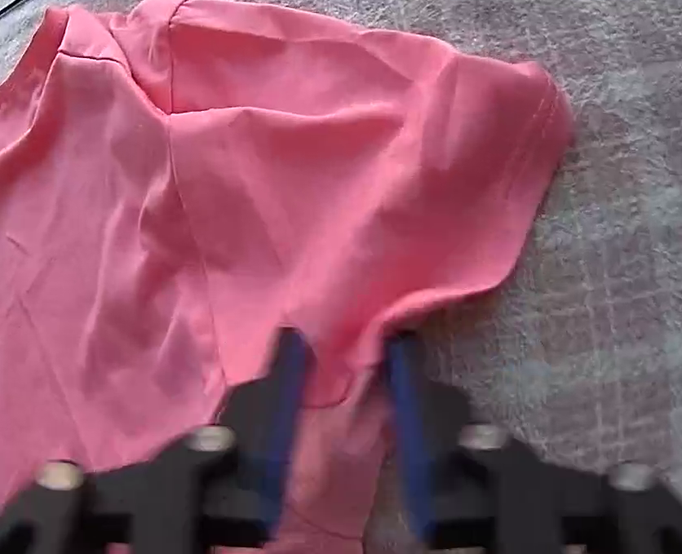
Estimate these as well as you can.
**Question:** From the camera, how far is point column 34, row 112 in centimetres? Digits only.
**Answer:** 18.9

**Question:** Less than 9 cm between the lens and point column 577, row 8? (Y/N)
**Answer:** N

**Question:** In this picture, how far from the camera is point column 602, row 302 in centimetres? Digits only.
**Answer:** 12.4

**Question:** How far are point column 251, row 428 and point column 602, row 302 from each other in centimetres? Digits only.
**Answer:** 9.6

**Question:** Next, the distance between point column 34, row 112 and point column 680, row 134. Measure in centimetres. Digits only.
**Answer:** 25.5

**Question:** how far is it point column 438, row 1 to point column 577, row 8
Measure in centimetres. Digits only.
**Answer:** 4.9

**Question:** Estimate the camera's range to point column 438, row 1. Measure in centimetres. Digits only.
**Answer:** 15.2

